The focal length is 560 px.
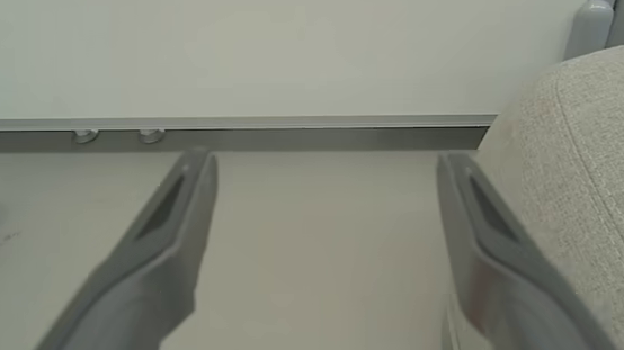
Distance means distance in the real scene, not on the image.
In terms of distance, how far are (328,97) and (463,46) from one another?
0.172m

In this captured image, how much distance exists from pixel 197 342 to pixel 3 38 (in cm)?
42.4

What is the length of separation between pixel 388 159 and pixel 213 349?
0.332 meters

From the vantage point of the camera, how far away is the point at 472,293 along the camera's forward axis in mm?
89

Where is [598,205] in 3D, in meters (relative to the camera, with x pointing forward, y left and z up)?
(0.270, -0.139, -0.015)

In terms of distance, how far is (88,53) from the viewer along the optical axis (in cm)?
65.2

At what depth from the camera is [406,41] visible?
62.0 centimetres

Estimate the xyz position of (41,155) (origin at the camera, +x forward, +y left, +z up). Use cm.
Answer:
(79.8, 39.4, 2.7)

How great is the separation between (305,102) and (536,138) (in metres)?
0.398

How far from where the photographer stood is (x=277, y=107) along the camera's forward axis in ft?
2.289

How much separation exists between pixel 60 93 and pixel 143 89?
112 mm

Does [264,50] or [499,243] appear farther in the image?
[264,50]

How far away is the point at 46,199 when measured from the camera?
2.422ft

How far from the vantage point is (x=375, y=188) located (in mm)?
713

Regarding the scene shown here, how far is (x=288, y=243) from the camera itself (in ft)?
2.175

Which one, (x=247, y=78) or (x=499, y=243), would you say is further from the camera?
(x=247, y=78)

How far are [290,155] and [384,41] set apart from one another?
0.223m

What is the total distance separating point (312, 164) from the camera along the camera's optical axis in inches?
29.54

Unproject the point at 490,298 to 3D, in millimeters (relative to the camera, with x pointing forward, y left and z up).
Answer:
(84, -26, -18)

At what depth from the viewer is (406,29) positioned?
0.610m
